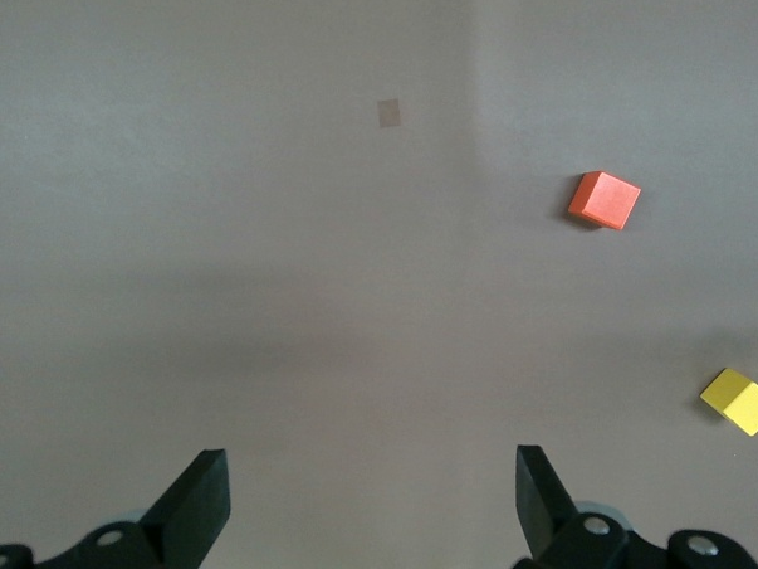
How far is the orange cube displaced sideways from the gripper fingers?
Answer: Probably 22.2 centimetres to the right.
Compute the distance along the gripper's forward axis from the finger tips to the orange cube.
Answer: 36.6 centimetres.
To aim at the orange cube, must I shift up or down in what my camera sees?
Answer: The gripper should go up.
